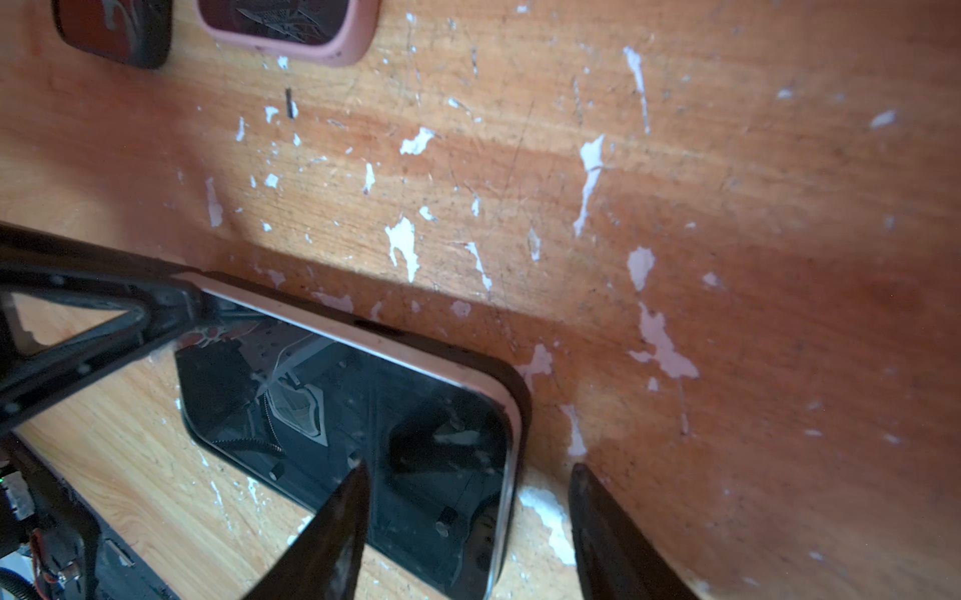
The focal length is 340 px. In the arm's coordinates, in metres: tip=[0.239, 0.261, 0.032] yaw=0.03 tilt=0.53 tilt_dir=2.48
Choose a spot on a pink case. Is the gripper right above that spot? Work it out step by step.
Pink case: at (345, 48)
Spot straight below the gripper: (466, 482)
Error right in the picture: about -0.043 m
Error up in the picture: about 0.116 m
Picture right, in the arm's axes = (cos(yaw), sin(yaw)) = (cos(0.03), sin(0.03)) = (1.000, 0.030)
Picture up, in the arm's axes = (-sin(yaw), cos(yaw)) = (-0.030, 1.000)
Move = error right * picture right + error up * picture up = -0.043 * (1.000, 0.030) + 0.116 * (-0.030, 1.000) = (-0.046, 0.115) m
Target = tip + move = (0.239, 0.261) + (-0.046, 0.115) = (0.193, 0.376) m
Distance to move = sqrt((-0.046)^2 + 0.115^2) = 0.124 m
Lined up (within 0.02 m)? 0.124 >= 0.02, so no
